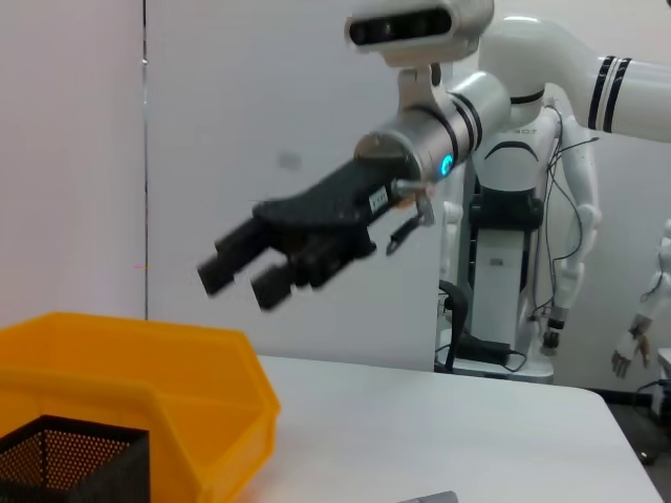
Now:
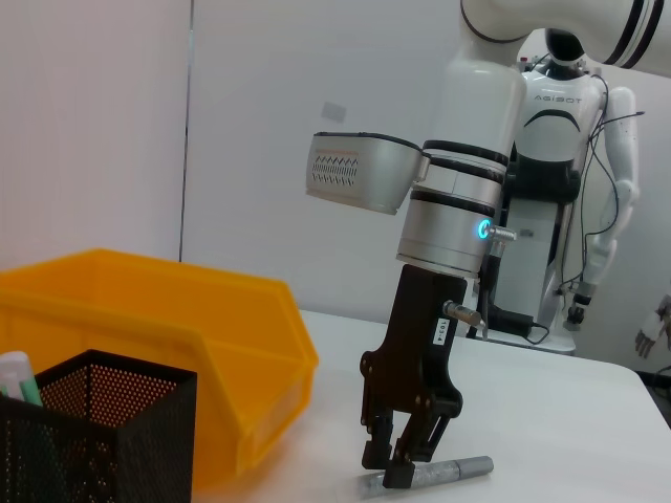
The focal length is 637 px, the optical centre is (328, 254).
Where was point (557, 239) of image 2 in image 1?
[526, 266]
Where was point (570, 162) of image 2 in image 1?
[532, 191]
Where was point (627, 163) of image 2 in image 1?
[587, 188]
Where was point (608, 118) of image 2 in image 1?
[565, 146]
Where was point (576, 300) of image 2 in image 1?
[550, 325]
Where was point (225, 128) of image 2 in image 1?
[184, 182]
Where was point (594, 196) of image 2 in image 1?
[558, 222]
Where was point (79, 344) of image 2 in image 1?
[35, 409]
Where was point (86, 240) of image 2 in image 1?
[47, 302]
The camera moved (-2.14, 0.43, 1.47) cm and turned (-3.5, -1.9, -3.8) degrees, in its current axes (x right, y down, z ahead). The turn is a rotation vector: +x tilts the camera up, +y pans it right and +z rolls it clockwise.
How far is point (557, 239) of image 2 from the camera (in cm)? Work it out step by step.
Match in image 1: (526, 266)
Lens distortion: small
Corrected for the turn = (526, 266) rotated by (3.5, 1.9, 3.8) degrees = (549, 241)
Disparity in x = 549 - 557 = -8 px, too small to triangulate
Depth ≈ 245.6 cm
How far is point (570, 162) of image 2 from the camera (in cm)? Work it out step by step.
Match in image 1: (532, 191)
Lens distortion: small
Corrected for the turn = (532, 191) rotated by (3.5, 1.9, 3.8) degrees = (562, 165)
Disparity in x = 562 - 570 = -8 px, too small to triangulate
Depth ≈ 227.0 cm
